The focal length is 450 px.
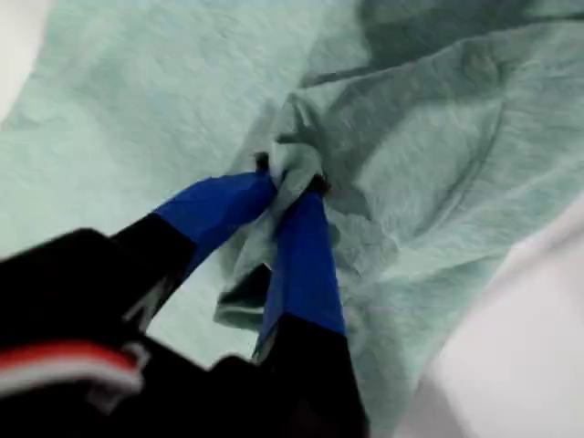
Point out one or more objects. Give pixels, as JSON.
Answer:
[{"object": "tshirt", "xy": [439, 165]}]

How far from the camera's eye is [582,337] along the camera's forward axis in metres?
0.155

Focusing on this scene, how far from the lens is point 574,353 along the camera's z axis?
15.7 cm
